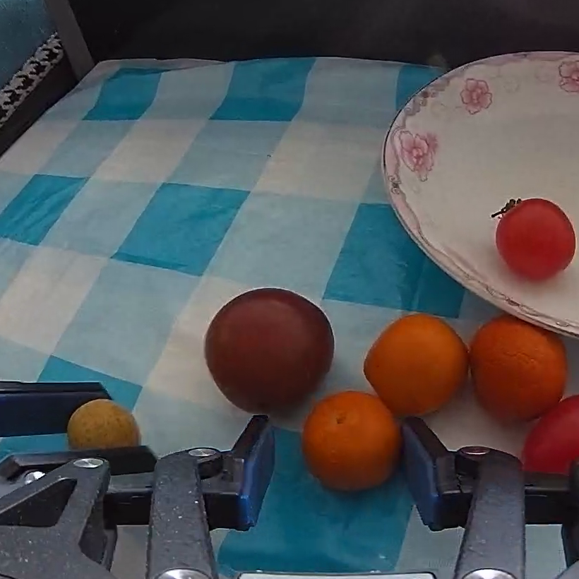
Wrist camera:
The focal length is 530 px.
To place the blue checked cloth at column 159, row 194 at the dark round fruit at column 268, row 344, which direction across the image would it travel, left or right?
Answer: Right.
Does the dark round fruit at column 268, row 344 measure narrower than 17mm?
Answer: No.
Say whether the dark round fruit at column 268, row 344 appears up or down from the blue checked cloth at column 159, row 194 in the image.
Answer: Down.
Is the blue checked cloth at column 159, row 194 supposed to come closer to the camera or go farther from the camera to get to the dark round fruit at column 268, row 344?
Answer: Closer.
